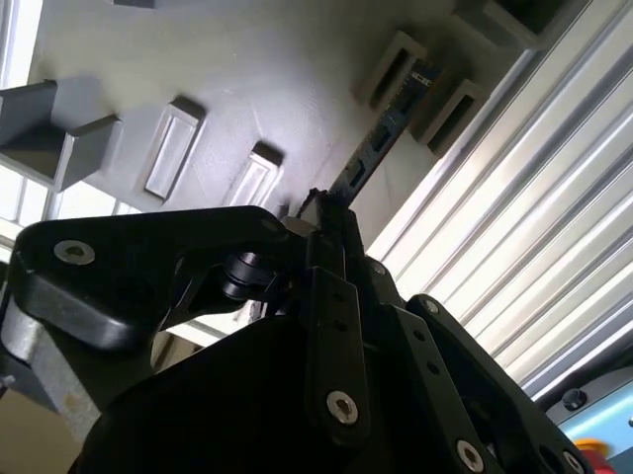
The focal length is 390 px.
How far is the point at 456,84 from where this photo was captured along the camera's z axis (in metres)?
0.181

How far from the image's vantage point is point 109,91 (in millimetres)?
202

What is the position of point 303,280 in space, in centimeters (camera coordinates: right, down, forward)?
(-0.3, 1.1, 10.0)

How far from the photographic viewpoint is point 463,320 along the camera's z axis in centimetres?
27.6

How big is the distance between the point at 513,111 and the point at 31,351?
0.224 meters

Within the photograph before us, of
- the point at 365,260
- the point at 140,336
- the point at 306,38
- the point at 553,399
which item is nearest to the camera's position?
the point at 140,336

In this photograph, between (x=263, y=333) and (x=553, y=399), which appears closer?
(x=263, y=333)

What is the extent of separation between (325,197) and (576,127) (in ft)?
0.495

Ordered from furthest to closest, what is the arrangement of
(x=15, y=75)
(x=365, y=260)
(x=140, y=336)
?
(x=15, y=75)
(x=365, y=260)
(x=140, y=336)

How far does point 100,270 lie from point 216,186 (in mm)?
158

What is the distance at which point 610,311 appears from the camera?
10.48 inches

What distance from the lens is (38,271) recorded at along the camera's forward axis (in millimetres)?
65

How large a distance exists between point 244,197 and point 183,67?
73 mm

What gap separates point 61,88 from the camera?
203 millimetres

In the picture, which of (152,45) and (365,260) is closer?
(365,260)

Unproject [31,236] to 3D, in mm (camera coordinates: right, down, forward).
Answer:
(-51, 0, 69)

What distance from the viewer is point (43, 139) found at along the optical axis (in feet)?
0.669

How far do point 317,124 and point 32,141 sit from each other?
5.80 inches

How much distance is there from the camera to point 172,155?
21.0cm

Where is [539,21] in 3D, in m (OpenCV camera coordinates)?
(0.090, -0.086, 0.155)

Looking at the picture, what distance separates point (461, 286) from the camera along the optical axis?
0.262 meters

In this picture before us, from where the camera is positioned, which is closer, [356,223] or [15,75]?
[356,223]

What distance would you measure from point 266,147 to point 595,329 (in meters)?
0.260
